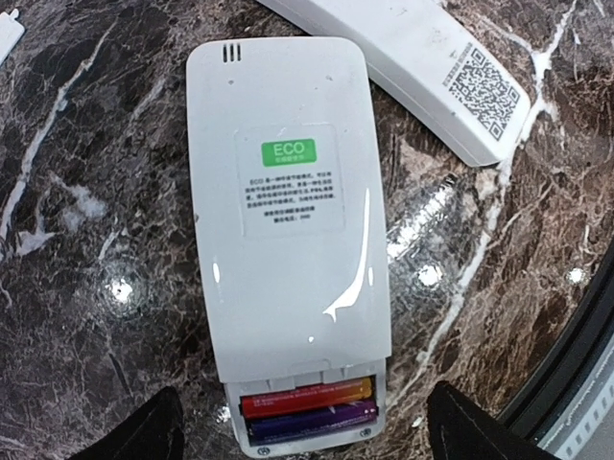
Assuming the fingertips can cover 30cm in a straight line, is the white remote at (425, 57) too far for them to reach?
no

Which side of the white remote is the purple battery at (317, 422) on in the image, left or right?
left

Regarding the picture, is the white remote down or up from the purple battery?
up

